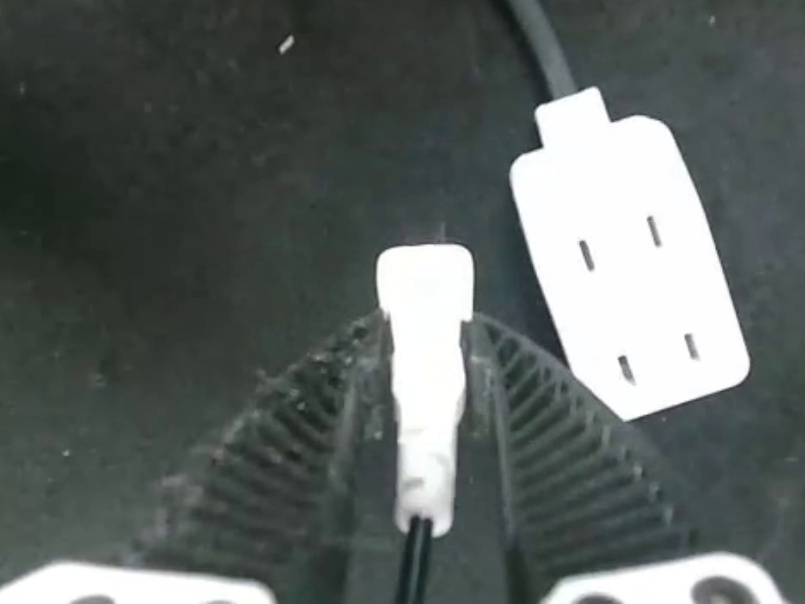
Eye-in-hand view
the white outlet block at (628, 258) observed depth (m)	0.132
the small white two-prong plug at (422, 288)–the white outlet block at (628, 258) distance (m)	0.035
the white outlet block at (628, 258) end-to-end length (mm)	57
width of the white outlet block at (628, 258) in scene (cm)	3.0
